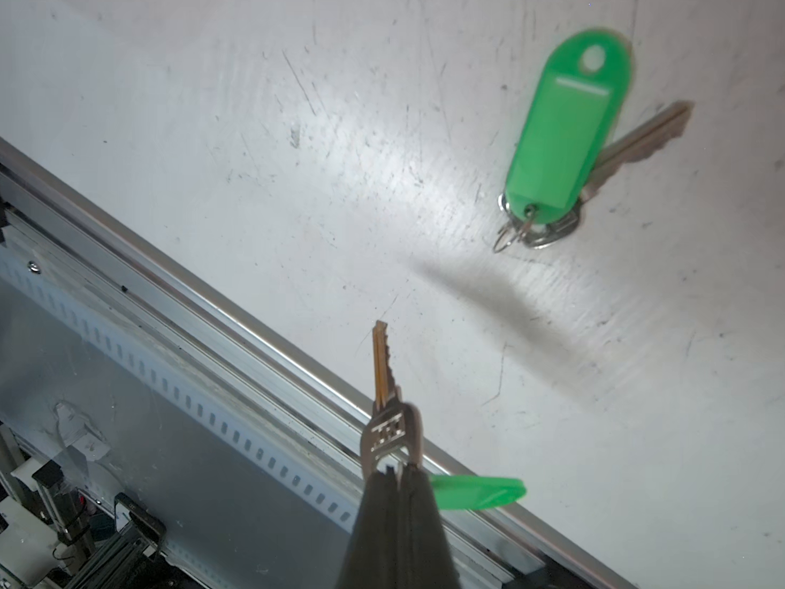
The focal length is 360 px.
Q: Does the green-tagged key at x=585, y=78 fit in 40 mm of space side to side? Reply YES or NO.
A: YES.
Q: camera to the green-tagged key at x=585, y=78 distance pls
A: Approximately 97 mm.
